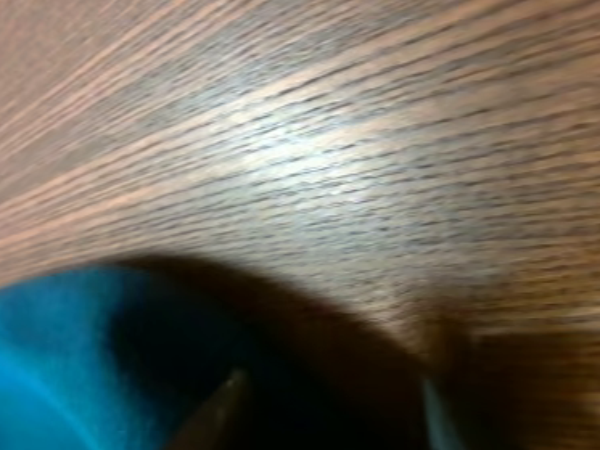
Must the end effector translate rightward to align with the blue cloth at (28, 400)?
=> no
I'd like the distance from the camera to the blue cloth. Answer in inches. Roughly is fine. Spell it out.
=> five inches
camera view, up or down, to get the fingers pointed at the blue cloth
=> down
